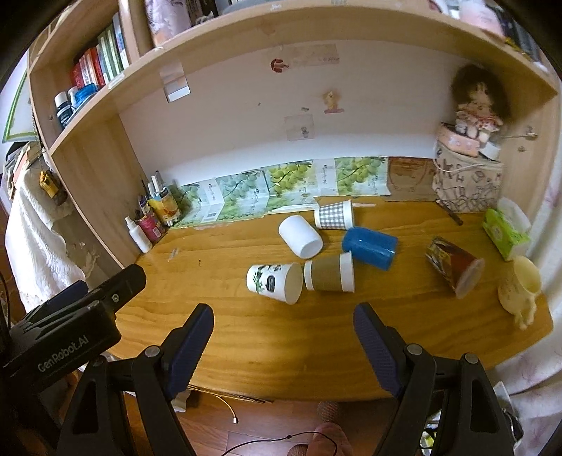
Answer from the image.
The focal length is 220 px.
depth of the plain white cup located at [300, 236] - 0.43 metres
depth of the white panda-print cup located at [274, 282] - 0.35 metres
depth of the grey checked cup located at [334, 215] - 0.45 metres
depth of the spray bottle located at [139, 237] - 0.56 metres
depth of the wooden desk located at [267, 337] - 0.34 metres
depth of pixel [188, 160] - 0.59 metres
